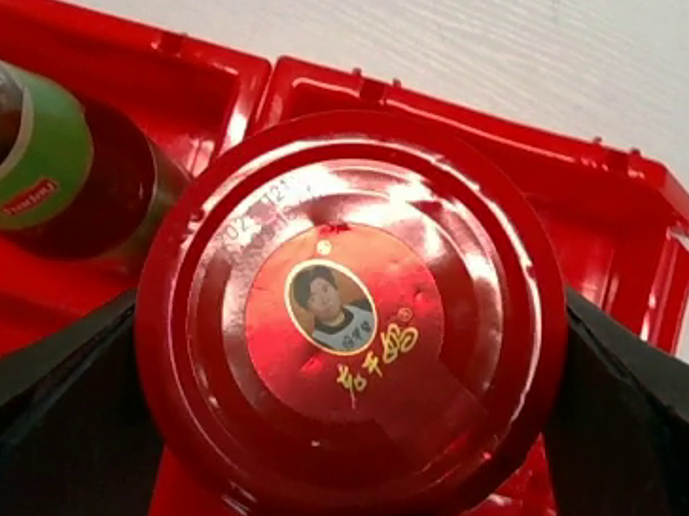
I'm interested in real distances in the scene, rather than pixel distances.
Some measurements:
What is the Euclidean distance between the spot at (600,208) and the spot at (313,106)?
About 124 millimeters.
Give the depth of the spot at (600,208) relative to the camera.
About 292 millimeters.
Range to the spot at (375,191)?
About 112 millimeters.
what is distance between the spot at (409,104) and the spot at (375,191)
About 146 millimeters.
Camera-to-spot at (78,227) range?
About 213 millimeters.
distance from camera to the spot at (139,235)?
About 243 millimeters.
